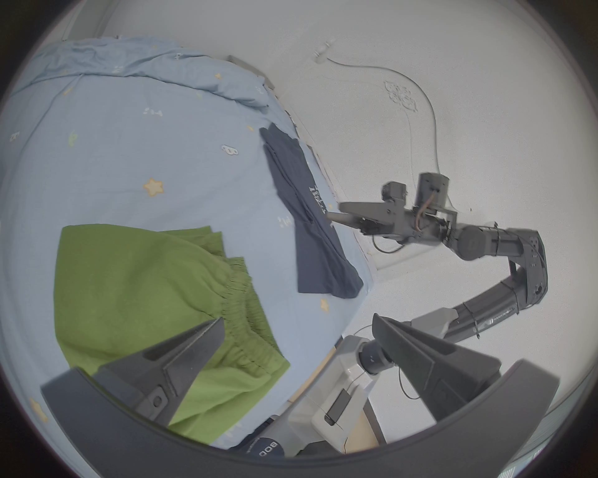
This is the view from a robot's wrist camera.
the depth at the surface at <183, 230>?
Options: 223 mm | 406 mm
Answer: 223 mm
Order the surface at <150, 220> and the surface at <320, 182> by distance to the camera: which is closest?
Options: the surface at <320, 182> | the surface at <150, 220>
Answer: the surface at <150, 220>
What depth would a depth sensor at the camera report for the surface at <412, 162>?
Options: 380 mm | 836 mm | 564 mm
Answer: 564 mm
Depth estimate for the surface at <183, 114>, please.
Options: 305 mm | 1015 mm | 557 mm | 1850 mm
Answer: 305 mm
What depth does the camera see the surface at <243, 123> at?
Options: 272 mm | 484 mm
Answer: 484 mm
